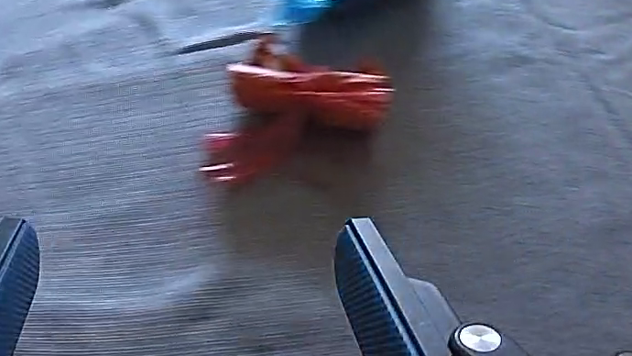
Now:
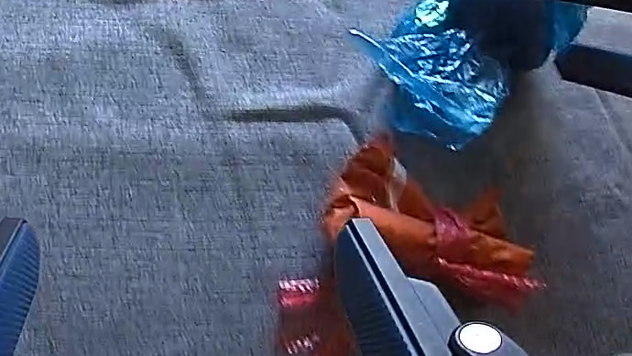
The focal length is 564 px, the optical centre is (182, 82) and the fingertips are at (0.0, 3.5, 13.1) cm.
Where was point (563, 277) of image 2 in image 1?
[459, 114]
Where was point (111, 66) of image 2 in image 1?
[104, 41]
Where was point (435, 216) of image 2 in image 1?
[302, 69]
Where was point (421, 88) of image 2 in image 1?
out of view
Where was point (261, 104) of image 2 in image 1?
[201, 40]
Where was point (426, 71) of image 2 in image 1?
out of view
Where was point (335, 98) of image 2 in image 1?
[254, 27]
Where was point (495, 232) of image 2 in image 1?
[362, 72]
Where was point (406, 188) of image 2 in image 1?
[284, 58]
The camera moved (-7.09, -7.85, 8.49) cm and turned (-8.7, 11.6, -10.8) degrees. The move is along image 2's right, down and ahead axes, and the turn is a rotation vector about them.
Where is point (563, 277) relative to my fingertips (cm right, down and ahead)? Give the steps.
Same point in image 1: (459, 114)
Lens distortion: too large to triangulate
Depth: about 17.0 cm
Right of the camera: about 14.6 cm
Down from the camera: about 7.4 cm
Offset = (right, down, depth) - fingertips = (14.6, 7.4, 17.0) - (0.0, 3.5, 13.1) = (14.6, 3.9, 3.9) cm
Between the fingers? no
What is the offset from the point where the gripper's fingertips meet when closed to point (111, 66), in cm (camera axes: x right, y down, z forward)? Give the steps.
Same point in image 1: (104, 41)
Lens distortion: small
Corrected for the turn = (104, 41) rotated by (8.7, -11.6, 10.8) degrees = (-2, -77)
Disparity in y = -77 - 66 = -143 px
Pixels from centre = -77 - 82 = -159 px
Depth = (focal length * move down - pixels from centre * move ahead) / disparity = (564 * (-7.85) - (-159) * 8.49) / (-143) = (-4427.4 - (-1349.91)) / (-143) = -3077.49 / (-143) = 21.5 cm
Right of the camera = (x - centre x) * depth / focal length = (111 - 182) * 21.5 / 564 = -2.7 cm
Down from the camera = (y - centre y) * depth / focal length = (66 - 82) * 21.5 / 564 = -0.6 cm
Offset = (right, down, depth) - fingertips = (-2.7, -0.6, 21.5) - (0.0, 3.5, 13.1) = (-2.7, -4.1, 8.4) cm
Between the fingers? no
